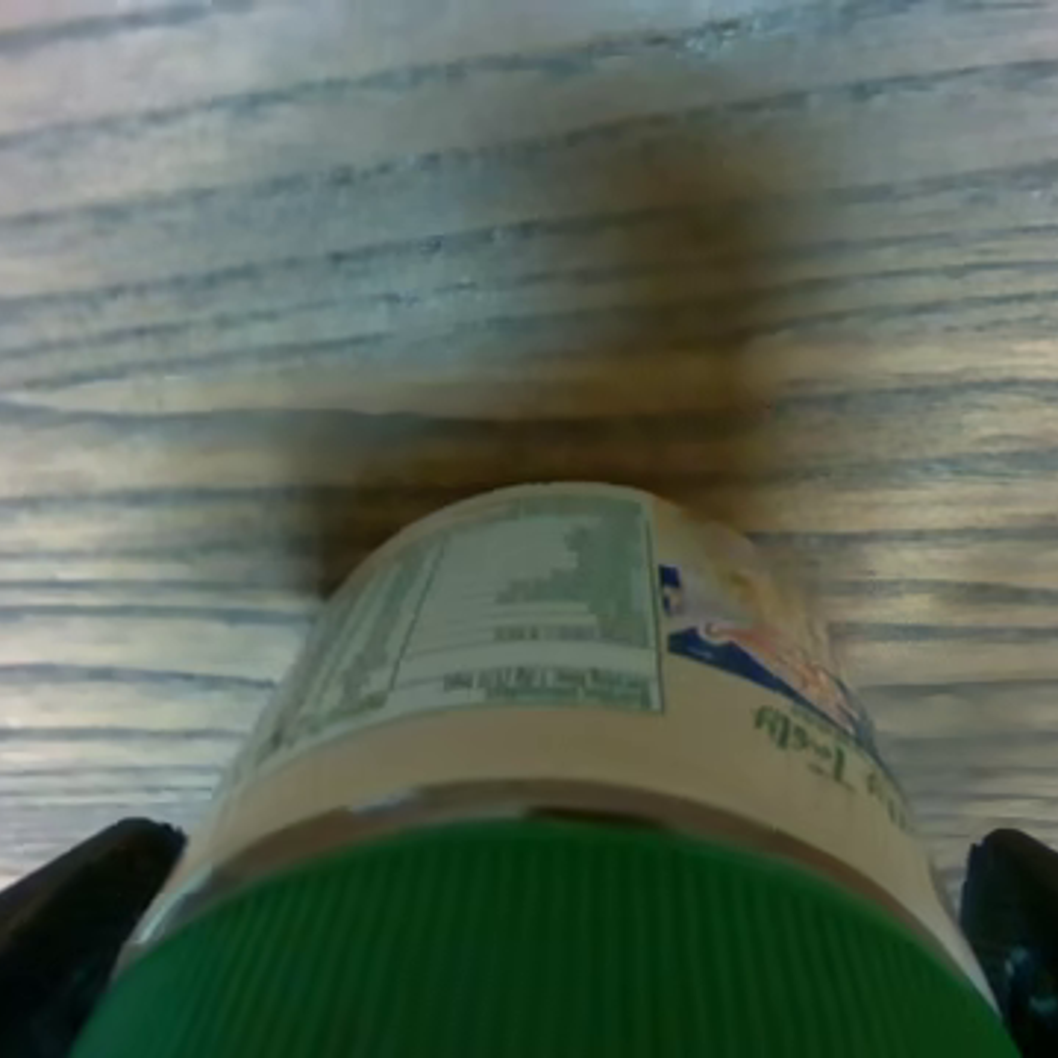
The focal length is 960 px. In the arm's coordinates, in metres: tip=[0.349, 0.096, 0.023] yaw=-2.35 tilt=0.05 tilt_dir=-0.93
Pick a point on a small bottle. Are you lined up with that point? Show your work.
Small bottle: at (527, 662)
Going straight down, the gripper lands at: (578, 707)
Offset right in the image ~ -0.004 m
Offset up in the image ~ 0.031 m
Image right, in the arm's axes = (cos(yaw), sin(yaw)) = (cos(-2.35), sin(-2.35)) = (-0.703, -0.711)
Image up, in the arm's axes = (-sin(yaw), cos(yaw)) = (0.711, -0.703)
Move = offset right * image right + offset up * image up = -0.004 * (-0.703, -0.711) + 0.031 * (0.711, -0.703) = (0.025, -0.019) m
Target = tip + move = (0.349, 0.096) + (0.025, -0.019) = (0.374, 0.077) m
Distance to move = sqrt(0.025**2 + (-0.019)**2) = 0.031 m
Lined up (within 0.02 m)? 0.031 >= 0.02, so no
